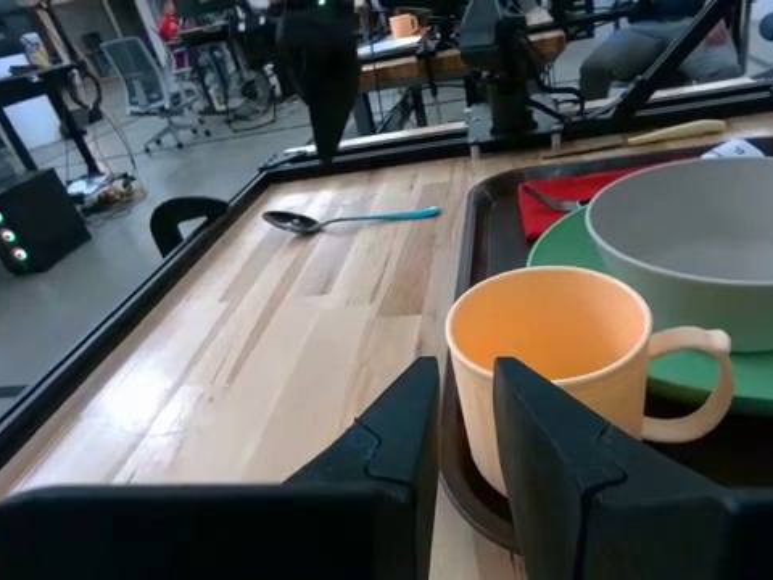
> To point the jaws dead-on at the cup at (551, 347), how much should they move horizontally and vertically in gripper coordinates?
right: 0.052 m, down: 0.058 m
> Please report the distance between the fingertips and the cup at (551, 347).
approximately 0.160 m
